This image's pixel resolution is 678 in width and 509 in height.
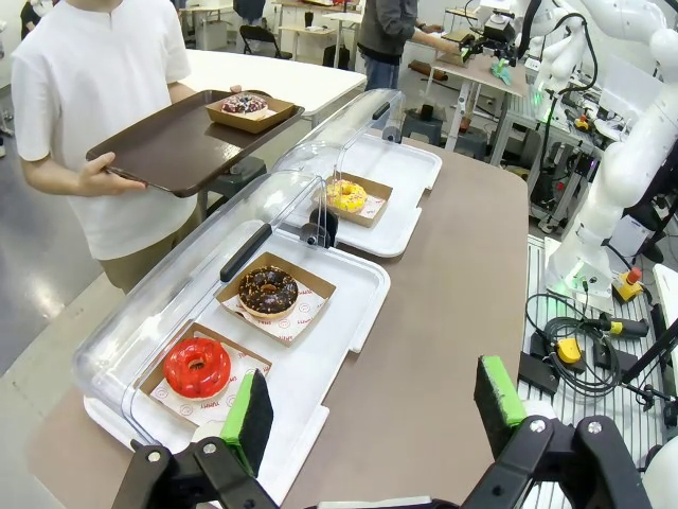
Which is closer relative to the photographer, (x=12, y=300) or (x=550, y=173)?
(x=12, y=300)

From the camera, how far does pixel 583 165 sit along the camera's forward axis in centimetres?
203.8

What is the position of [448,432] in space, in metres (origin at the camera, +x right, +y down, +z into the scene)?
(0.152, 0.237, 0.478)

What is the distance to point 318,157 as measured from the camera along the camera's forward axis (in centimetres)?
59.1

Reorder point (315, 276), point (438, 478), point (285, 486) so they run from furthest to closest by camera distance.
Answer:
point (315, 276) → point (438, 478) → point (285, 486)

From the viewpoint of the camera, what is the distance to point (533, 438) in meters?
0.081

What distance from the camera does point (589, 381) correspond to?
27.93 inches

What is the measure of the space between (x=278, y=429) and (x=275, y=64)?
1.628 meters

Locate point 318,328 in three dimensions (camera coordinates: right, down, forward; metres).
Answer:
(-0.030, 0.103, 0.572)

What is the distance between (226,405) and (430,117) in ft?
7.810

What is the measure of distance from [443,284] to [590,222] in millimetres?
479

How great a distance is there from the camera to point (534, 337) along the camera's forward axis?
779 mm

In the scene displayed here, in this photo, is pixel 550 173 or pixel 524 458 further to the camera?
pixel 550 173

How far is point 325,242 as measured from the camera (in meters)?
0.661

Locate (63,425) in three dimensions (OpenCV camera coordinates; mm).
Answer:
(-385, 232, 402)

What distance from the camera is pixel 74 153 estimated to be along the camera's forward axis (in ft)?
1.782

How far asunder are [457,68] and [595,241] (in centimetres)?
154.8

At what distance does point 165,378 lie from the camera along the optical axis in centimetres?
47.4

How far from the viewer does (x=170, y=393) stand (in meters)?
0.460

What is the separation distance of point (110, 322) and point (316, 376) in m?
0.281

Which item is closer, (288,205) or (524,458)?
(524,458)

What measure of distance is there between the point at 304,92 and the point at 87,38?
0.954 metres

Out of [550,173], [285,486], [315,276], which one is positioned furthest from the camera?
[550,173]
